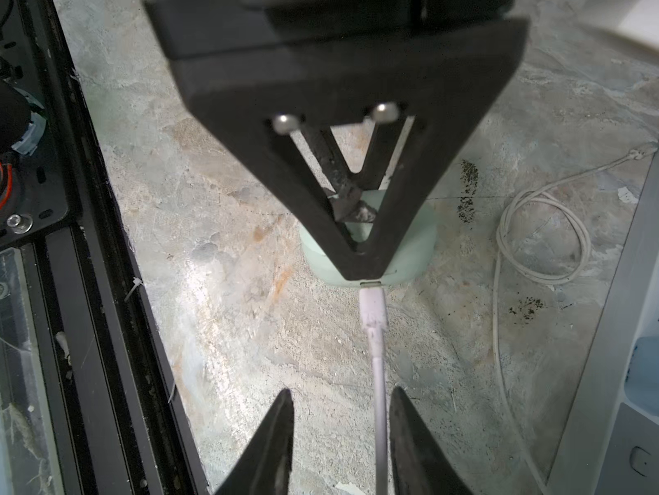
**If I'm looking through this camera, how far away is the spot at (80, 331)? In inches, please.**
8.3in

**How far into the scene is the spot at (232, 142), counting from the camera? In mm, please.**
61mm

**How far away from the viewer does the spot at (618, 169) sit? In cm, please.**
24.6cm

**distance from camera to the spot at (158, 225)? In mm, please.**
236mm

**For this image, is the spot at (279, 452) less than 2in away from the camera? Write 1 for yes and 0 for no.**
0

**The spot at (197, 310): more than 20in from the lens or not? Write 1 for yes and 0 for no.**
0

